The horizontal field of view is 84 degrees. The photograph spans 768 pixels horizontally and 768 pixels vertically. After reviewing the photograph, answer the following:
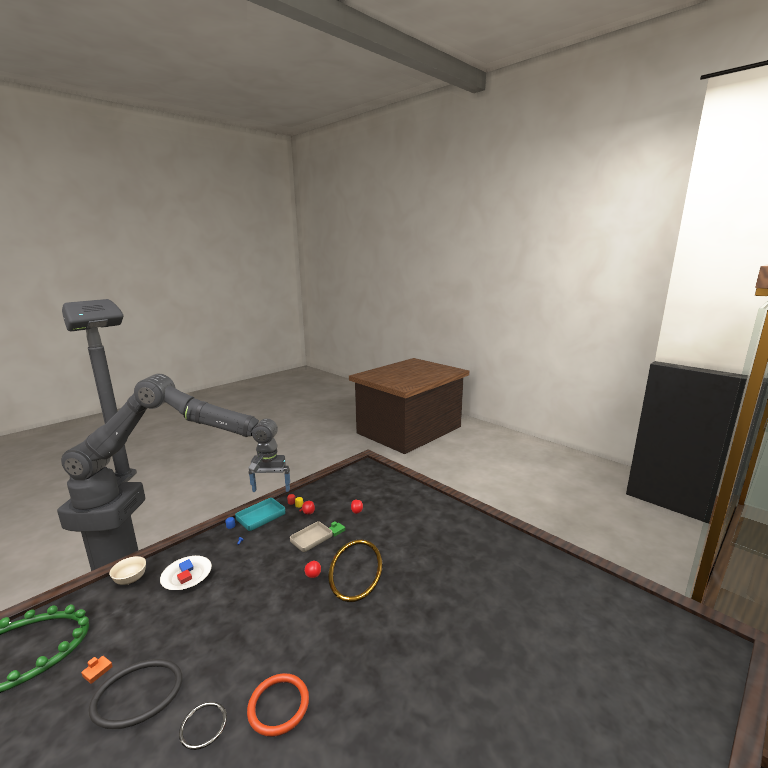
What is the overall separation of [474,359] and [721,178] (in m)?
2.391

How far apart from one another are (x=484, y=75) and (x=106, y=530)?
13.977 feet

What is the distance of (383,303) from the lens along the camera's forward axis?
5183mm

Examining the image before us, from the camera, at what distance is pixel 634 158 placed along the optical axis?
10.043 feet

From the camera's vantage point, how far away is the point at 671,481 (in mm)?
2920

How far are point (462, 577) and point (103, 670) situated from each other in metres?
0.991

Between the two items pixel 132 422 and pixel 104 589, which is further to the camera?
pixel 132 422

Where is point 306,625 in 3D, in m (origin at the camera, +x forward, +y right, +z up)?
(1.186, -0.215, -0.671)

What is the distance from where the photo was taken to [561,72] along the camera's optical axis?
3.270m

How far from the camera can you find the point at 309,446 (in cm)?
396.5

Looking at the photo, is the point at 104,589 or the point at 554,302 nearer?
the point at 104,589

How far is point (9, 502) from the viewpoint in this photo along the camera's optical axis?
312.9cm

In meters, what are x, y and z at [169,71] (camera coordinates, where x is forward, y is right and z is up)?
(3.595, -1.805, 2.630)

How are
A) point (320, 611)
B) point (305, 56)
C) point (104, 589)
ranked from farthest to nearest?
point (305, 56) → point (104, 589) → point (320, 611)

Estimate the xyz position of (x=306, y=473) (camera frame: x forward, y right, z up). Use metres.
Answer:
(3.492, -0.634, -0.732)

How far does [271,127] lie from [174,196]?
1.497m

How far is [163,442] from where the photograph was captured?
4.075 metres

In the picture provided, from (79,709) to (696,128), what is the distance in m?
4.070

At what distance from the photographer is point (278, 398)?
523.6cm

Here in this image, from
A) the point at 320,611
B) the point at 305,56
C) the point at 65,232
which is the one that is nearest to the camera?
the point at 320,611

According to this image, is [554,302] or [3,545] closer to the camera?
[3,545]

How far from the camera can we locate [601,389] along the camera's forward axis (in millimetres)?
3582

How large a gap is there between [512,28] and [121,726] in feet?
13.249
